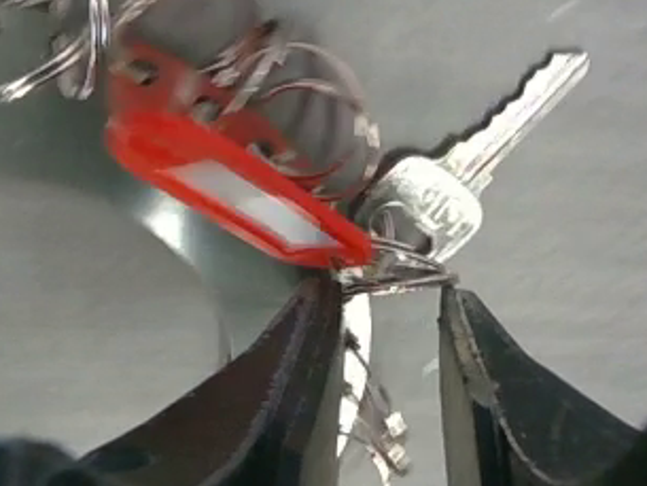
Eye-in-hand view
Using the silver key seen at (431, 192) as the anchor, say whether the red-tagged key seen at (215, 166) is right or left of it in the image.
left
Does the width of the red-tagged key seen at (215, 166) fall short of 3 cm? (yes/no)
Yes.
